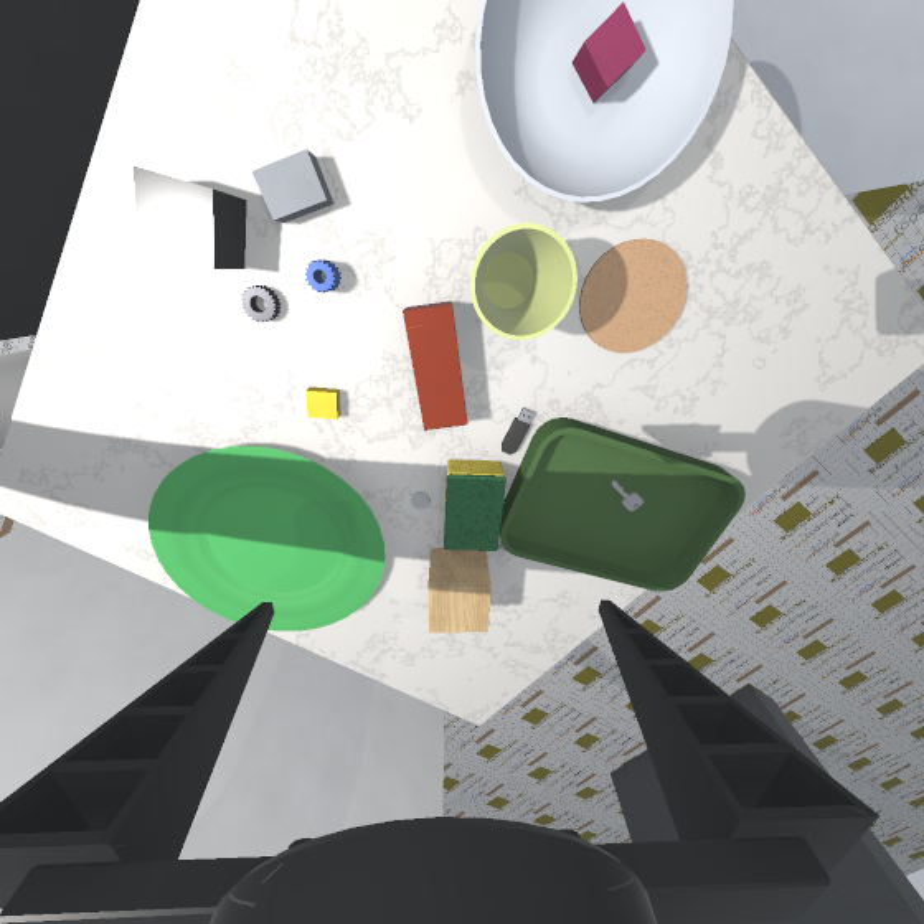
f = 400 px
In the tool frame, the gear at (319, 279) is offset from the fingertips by 3.8 inches to the left, 3.3 inches up and 10.7 inches forward.
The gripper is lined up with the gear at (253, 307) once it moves 6.1 inches to the left and 2.4 inches up.
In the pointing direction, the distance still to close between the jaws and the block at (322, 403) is 10.6 inches.
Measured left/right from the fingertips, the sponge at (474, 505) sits 1.1 inches to the right.
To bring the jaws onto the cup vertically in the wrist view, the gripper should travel 3.2 inches up.
